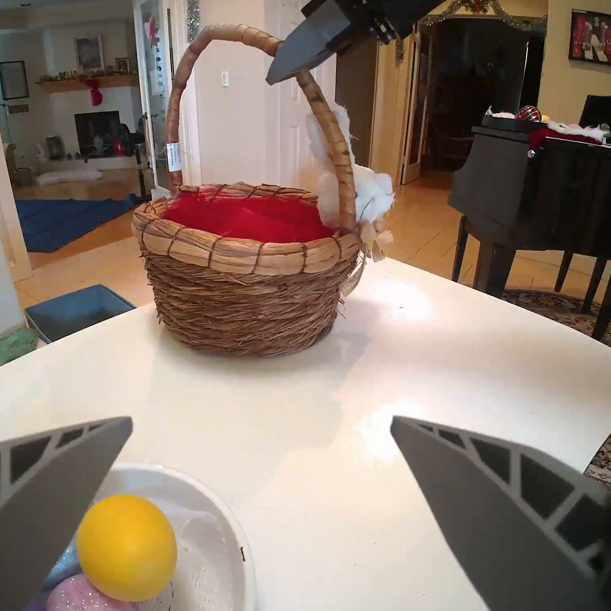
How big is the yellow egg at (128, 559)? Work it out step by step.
Real span ≈ 4.5 cm
Opposite edges: (118, 494), (135, 601)
Apparent span = sqrt((135 - 118)^2 + (601 - 494)^2) = 108 px
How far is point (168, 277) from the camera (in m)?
0.35
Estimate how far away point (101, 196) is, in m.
4.55
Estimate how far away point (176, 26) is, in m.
2.88
